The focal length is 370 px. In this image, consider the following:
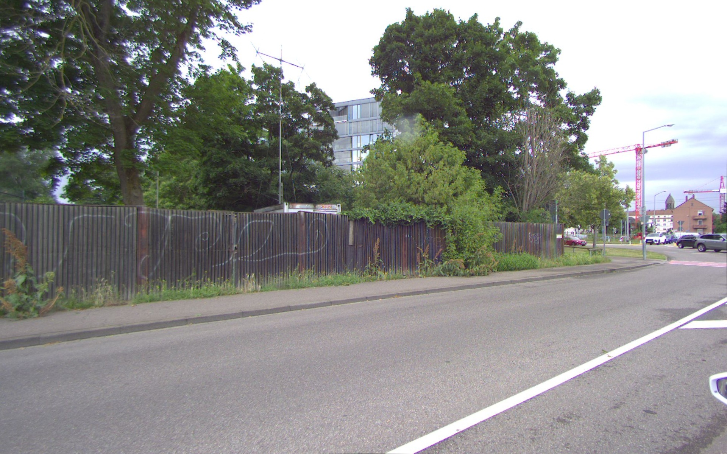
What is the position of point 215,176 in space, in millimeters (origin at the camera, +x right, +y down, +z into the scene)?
(-12180, -4119, 30035)

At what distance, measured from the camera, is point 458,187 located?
692 inches

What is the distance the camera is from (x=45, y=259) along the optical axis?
294 inches

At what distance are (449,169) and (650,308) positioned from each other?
10631 millimetres

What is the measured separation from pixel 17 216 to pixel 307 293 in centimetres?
591

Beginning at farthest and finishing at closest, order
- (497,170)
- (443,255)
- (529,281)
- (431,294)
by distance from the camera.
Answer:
(497,170), (443,255), (529,281), (431,294)

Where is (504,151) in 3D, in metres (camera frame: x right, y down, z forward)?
(7.14, -3.93, 19.34)

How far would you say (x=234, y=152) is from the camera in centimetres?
3067

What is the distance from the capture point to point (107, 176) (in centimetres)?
1856

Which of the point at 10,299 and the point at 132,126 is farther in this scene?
the point at 132,126

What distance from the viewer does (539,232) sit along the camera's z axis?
18597 millimetres

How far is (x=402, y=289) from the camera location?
9840 mm

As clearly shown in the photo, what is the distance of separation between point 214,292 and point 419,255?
7.38 m

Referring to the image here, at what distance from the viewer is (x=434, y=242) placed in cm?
1413

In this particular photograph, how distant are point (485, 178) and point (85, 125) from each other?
18.4 meters

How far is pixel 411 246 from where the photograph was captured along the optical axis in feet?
44.2

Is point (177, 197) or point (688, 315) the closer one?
point (688, 315)

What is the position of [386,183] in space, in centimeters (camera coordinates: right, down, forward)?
(88, -198, 1656)

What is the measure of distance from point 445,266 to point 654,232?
5670 cm

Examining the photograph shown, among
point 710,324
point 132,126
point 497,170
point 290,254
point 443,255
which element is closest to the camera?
point 710,324

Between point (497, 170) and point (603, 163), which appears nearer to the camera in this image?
point (497, 170)

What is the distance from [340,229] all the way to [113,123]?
36.2 feet

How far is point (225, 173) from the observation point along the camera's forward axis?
31.0 metres
